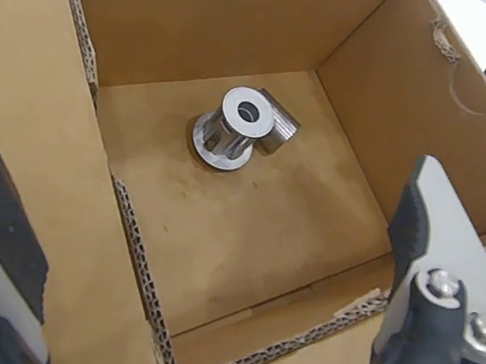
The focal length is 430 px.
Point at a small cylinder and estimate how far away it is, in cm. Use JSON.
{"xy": [225, 134], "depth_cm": 34.6}
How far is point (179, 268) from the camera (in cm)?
33.0
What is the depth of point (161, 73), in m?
0.389
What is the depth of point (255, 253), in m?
0.359
